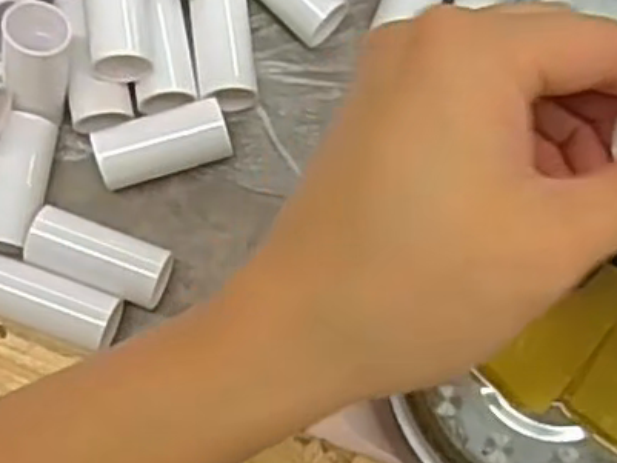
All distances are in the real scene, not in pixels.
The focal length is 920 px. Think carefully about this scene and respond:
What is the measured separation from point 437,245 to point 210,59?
0.567 ft

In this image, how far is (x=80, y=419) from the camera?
8.14 inches

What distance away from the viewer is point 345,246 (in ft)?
0.64

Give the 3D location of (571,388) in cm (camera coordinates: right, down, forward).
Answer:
(9.2, 5.5, 31.6)

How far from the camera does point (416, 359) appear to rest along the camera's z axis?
197 mm

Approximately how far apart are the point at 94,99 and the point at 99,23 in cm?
2.6

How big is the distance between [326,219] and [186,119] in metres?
0.14

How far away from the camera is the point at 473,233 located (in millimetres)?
191

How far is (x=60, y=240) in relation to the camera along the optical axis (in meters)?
0.31

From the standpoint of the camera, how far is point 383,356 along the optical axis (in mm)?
196

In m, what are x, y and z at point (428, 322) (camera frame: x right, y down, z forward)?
(0.025, 0.019, 0.193)

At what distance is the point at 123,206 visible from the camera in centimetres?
33.5

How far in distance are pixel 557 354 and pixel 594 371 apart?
0.050 feet

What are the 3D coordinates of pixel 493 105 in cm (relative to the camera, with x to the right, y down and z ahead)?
(3.9, -2.6, 19.6)

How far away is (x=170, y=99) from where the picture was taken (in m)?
0.33

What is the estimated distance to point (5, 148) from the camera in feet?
1.05
